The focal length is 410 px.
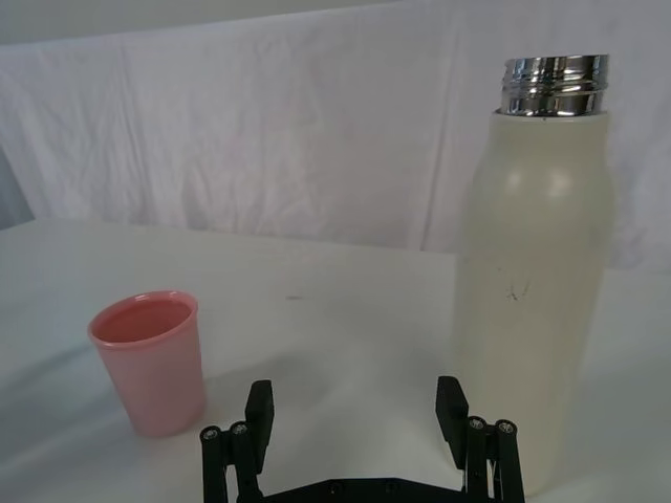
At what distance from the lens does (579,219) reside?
0.17 meters

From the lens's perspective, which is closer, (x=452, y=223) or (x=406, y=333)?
(x=406, y=333)

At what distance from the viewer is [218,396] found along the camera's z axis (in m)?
0.32

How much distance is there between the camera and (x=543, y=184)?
0.17m

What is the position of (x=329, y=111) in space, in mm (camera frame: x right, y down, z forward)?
(-16, -210, 592)

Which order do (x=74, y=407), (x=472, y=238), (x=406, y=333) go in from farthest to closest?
(x=406, y=333), (x=74, y=407), (x=472, y=238)

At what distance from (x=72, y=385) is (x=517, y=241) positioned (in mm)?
362

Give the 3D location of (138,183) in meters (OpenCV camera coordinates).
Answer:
(-0.380, -0.140, 0.773)

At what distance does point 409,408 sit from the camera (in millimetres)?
303

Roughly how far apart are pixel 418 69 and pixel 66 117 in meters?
0.66

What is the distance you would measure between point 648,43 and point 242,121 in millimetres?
527

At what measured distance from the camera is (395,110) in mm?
558

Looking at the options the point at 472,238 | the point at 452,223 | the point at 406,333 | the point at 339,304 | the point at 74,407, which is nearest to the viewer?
the point at 472,238

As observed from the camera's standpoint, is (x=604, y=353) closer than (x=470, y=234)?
No

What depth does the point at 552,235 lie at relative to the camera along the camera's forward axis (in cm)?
17.4

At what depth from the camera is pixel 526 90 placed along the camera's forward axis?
6.71 inches

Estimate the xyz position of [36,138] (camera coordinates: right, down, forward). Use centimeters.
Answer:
(-61.2, -24.0, 82.1)

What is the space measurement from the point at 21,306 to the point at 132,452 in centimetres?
33.5

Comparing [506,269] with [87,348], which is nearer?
[506,269]

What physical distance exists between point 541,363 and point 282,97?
1.752ft

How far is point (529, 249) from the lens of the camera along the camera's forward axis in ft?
0.59

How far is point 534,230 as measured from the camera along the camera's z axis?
177 mm

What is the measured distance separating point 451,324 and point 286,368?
0.544 ft
